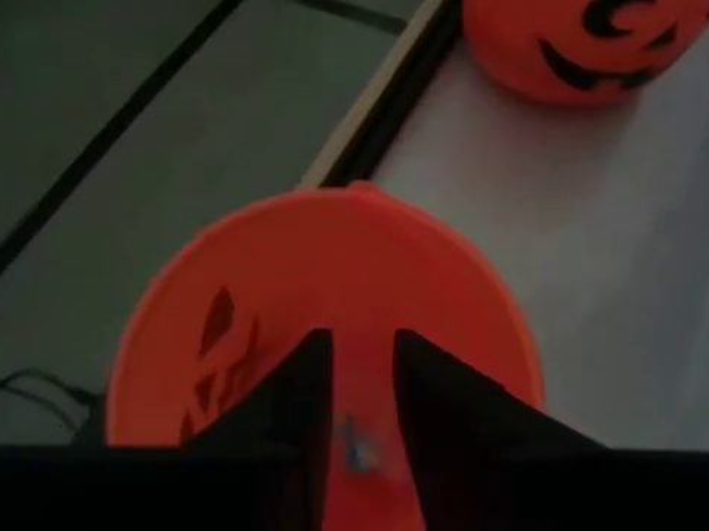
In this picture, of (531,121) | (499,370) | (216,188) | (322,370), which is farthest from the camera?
(216,188)

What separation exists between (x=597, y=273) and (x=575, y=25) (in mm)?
142

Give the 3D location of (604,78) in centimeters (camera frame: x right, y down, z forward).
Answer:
(15.5, -11.6, 30.6)

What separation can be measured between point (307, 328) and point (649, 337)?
0.625 feet

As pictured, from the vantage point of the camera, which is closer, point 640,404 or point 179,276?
point 179,276

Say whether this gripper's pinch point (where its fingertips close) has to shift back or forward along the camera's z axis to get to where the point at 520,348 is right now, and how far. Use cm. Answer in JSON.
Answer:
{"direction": "forward", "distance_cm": 4.9}

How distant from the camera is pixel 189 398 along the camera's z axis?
0.658 ft

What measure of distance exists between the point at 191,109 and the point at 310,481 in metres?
1.56

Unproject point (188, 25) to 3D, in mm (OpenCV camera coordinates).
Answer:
(-573, -826, 1609)

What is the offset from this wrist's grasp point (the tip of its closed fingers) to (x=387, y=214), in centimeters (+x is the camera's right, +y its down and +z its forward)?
(0.9, -4.0, 7.5)

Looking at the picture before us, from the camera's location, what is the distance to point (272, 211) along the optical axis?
7.31 inches

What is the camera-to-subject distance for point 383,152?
33.0 centimetres

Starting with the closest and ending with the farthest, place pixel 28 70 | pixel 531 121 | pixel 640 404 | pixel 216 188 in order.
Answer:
pixel 640 404 < pixel 531 121 < pixel 216 188 < pixel 28 70

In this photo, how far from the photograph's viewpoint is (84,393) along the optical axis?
1.09m

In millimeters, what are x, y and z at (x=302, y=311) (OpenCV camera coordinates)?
(-28, 25, 254)

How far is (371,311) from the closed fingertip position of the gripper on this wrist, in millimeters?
134

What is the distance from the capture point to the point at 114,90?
58.74 inches

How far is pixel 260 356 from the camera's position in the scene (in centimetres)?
26.2

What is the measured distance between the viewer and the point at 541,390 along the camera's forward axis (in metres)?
0.15

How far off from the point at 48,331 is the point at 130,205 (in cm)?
39.5

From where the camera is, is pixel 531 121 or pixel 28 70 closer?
pixel 531 121

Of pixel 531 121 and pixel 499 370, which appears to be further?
pixel 531 121

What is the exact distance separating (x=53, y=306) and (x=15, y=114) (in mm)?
727

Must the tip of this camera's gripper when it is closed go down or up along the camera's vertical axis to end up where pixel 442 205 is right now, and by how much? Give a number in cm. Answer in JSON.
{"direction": "up", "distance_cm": 5.9}

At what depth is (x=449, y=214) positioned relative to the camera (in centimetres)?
31.2

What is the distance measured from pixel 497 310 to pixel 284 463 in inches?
5.39

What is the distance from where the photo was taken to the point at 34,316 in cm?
116.7
